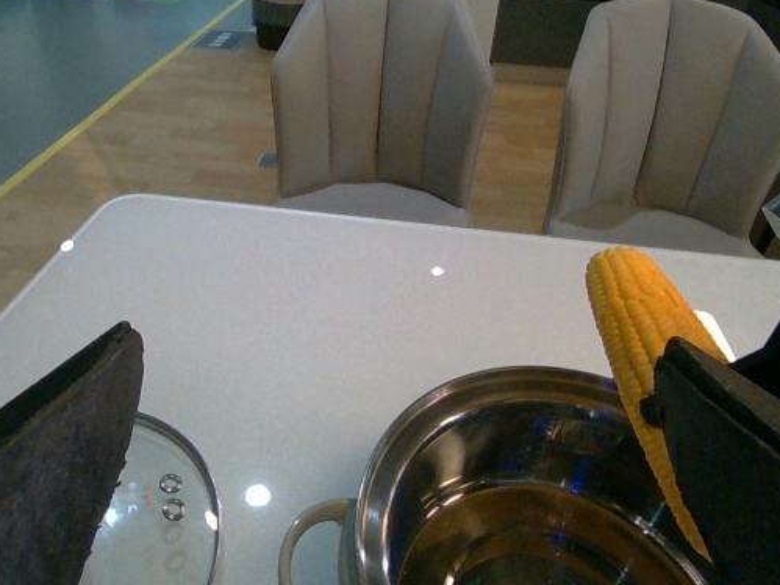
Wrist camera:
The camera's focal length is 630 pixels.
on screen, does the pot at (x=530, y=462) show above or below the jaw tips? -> Below.
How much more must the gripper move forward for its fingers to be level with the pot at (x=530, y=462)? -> Roughly 0.190 meters.
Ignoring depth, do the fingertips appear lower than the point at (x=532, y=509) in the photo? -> No.
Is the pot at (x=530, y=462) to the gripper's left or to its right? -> Right.
